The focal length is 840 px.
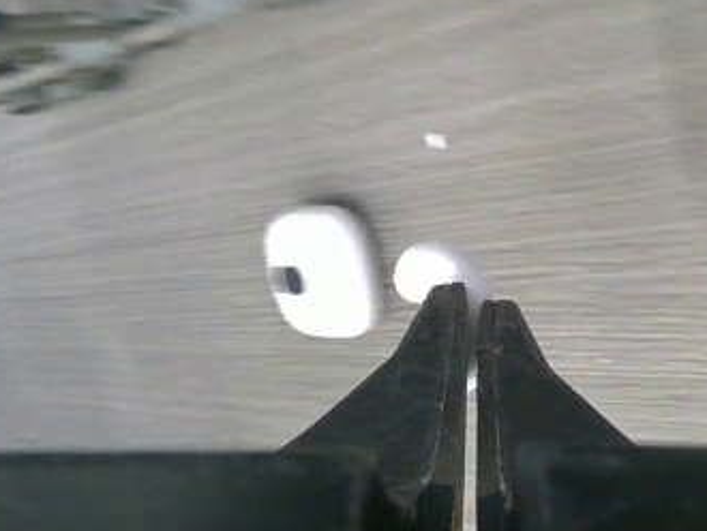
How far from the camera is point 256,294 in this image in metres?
0.398

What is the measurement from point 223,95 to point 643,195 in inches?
7.74

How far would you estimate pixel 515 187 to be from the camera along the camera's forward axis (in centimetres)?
27.8

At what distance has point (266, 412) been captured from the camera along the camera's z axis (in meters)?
0.421

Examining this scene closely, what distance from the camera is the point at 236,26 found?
351 millimetres

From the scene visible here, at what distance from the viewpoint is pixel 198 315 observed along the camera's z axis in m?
0.437

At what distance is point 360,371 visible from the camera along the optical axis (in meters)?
0.364

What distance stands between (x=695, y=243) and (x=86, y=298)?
37.1 cm

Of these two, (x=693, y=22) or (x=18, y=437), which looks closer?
(x=693, y=22)

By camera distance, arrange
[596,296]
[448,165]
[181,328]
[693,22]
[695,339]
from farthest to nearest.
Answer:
[181,328] > [448,165] > [596,296] > [695,339] > [693,22]

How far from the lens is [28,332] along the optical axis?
22.73 inches

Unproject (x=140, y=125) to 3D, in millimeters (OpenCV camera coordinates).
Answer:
(-101, -68, 421)

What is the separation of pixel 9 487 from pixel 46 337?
0.555m

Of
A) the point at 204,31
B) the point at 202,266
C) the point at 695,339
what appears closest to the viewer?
the point at 695,339

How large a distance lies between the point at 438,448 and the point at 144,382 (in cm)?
43.4

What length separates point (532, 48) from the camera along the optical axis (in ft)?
0.843

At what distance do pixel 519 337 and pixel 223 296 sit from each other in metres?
0.311

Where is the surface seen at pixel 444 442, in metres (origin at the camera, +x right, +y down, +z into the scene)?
(0.009, 0.017, 0.083)

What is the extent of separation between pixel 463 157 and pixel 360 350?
0.349 feet

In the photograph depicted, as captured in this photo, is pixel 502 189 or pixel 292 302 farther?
pixel 292 302

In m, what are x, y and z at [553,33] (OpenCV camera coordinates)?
(0.061, -0.072, 0.250)

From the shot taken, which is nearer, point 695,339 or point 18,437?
point 695,339

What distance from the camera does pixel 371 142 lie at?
31.8 centimetres
